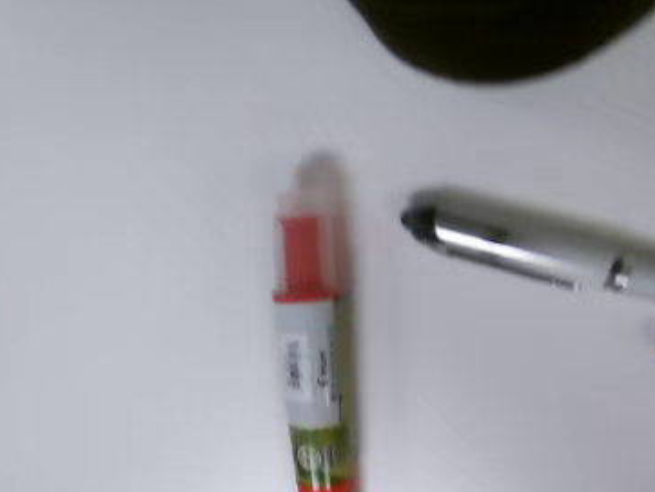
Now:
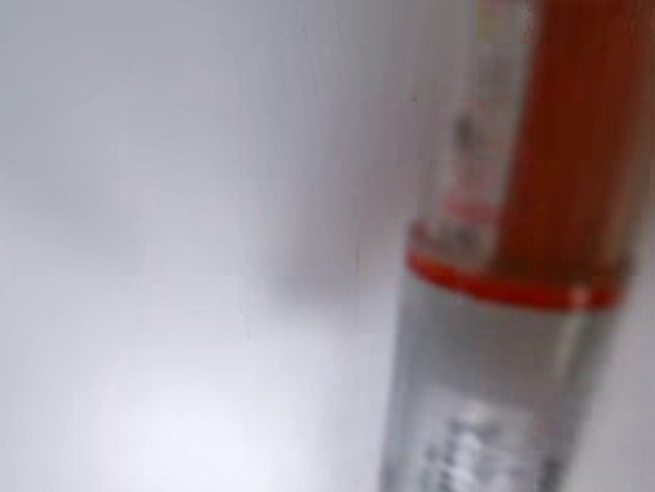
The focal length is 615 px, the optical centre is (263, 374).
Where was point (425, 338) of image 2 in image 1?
[277, 319]
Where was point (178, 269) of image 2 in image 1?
[212, 319]
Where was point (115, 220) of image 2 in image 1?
[189, 305]
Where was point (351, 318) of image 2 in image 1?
[274, 326]
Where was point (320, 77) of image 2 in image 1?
[247, 247]
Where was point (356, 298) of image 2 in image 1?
[274, 318]
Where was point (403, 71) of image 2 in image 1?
[272, 241]
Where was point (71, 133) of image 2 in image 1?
[172, 277]
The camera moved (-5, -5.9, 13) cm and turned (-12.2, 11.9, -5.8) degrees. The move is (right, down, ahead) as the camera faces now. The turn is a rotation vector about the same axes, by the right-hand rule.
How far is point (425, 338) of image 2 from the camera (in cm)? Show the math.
In image 1: (277, 319)
Lens distortion: small
With the camera's turn undone = (277, 319) rotated by (12.2, -11.9, 5.8) degrees = (158, 175)
Disparity in x = 158 − 425 = -267 px
Pixels from centre = 158 − 263 = -105 px
Depth = (focal length × move right − pixels from centre × move ahead) ÷ disparity = (615 × (-5) − (-105) × 13) ÷ (-267) = (-3075 − (-1365)) ÷ (-267) = -1710 ÷ (-267) = 6.4 cm
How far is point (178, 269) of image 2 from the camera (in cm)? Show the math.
In image 1: (212, 319)
Lens distortion: small
With the camera's turn undone = (212, 319) rotated by (12.2, -11.9, 5.8) degrees = (87, 165)
Disparity in y = 165 − 269 = -104 px
Pixels from centre = 165 − 374 = -209 px
Depth = (focal length × move down − pixels from centre × move ahead) ÷ disparity = (615 × (-5.9) − (-209) × 13) ÷ (-104) = (-3628.5 − (-2717)) ÷ (-104) = -911.5 ÷ (-104) = 8.8 cm
